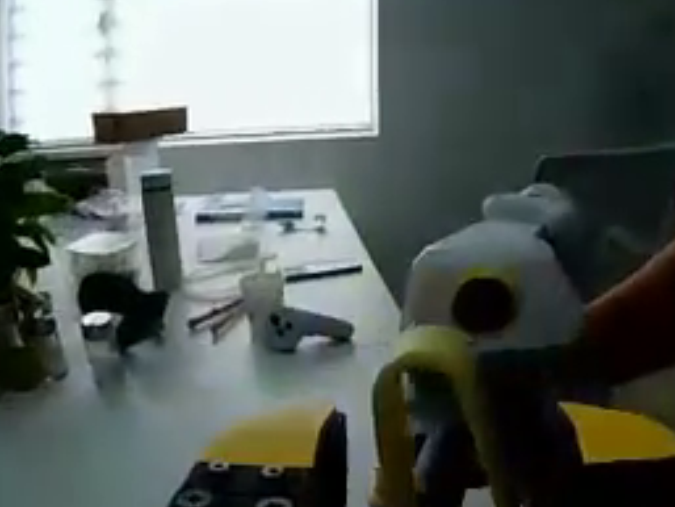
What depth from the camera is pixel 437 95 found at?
222.1 centimetres

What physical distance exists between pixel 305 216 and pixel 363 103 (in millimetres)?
931

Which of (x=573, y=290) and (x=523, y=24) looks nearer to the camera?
(x=573, y=290)

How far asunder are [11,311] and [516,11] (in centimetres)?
218.3

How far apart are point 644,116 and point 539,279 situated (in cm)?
256.6

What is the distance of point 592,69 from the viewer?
2190 mm

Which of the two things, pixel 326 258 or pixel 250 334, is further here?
pixel 326 258

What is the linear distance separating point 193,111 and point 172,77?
0.568ft

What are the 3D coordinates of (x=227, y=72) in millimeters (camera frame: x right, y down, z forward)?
(-484, -737, 2210)

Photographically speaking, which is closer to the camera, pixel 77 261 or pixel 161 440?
pixel 161 440

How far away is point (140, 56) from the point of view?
2.15 meters

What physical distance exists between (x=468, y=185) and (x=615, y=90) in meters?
0.83

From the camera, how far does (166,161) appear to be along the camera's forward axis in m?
2.27

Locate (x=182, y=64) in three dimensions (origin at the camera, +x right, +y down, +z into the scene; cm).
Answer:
(-68.1, -76.4, 218.3)

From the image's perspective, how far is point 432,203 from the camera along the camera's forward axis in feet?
7.77

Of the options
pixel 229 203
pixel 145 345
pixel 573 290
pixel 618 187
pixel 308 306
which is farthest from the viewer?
pixel 229 203

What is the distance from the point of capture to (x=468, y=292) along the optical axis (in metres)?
0.20

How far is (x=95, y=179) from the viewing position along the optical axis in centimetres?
170.5

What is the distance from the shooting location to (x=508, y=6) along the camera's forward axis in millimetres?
2100

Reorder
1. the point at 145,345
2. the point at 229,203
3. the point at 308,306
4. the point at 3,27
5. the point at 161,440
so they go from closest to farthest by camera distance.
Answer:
the point at 161,440, the point at 145,345, the point at 308,306, the point at 229,203, the point at 3,27

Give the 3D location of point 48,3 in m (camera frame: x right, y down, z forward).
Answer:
(-1.344, -1.010, 2.036)

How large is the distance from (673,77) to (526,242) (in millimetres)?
2660

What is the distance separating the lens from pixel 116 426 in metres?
0.61
